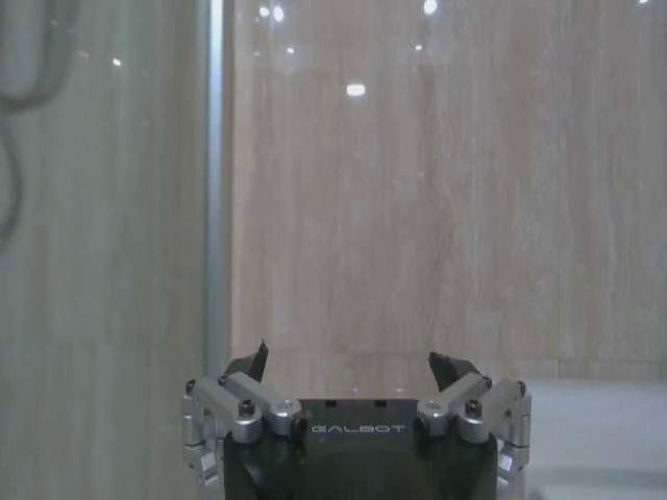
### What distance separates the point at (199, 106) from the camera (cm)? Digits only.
56.9

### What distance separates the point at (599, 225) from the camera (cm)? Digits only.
50.1

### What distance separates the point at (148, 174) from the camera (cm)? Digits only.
59.0

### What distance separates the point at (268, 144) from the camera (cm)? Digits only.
57.7

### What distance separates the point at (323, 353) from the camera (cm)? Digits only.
53.6

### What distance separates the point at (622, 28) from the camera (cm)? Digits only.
52.4

